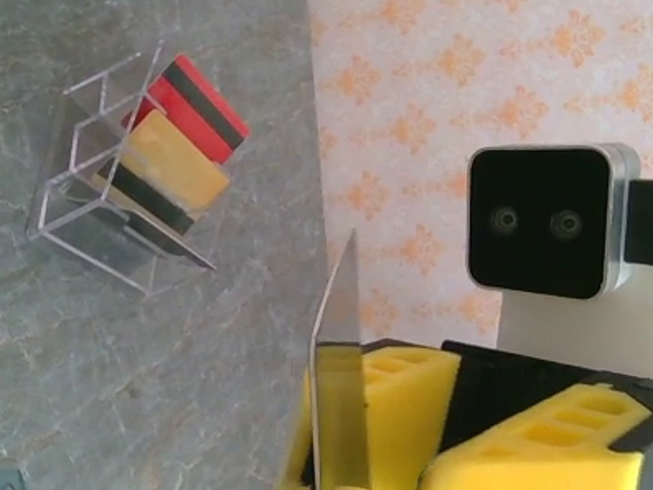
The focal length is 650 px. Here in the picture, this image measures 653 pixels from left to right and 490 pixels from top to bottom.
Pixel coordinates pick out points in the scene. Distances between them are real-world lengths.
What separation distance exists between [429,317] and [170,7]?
0.44 meters

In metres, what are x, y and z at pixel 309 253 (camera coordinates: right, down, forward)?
(-0.019, 0.010, 0.696)

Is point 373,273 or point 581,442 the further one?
point 373,273

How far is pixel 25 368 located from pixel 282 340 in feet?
1.01

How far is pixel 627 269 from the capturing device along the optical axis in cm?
17.3

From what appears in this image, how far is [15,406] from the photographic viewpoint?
1.058 feet

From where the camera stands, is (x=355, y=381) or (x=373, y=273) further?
(x=373, y=273)

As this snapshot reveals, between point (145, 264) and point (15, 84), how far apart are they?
5.43 inches

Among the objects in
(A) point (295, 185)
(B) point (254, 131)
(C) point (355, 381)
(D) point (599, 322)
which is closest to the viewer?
(C) point (355, 381)

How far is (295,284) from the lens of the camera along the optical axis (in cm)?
65.6

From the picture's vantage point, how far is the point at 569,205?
174mm

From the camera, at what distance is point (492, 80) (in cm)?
74.5

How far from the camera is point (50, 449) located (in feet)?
1.12

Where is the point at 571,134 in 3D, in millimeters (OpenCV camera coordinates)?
(264, -118, 711)

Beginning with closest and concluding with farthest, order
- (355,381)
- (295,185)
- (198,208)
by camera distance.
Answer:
(355,381)
(198,208)
(295,185)

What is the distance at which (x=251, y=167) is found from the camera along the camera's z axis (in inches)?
23.20

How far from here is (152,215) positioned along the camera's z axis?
0.38 meters

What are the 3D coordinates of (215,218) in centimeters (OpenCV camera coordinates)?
(-9.0, -2.1, 52.2)

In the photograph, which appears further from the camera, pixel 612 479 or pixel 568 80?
pixel 568 80

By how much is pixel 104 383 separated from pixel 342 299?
1.067 ft

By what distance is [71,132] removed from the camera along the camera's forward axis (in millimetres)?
381

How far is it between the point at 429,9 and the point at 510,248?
652 mm

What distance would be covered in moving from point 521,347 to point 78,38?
32.9 centimetres
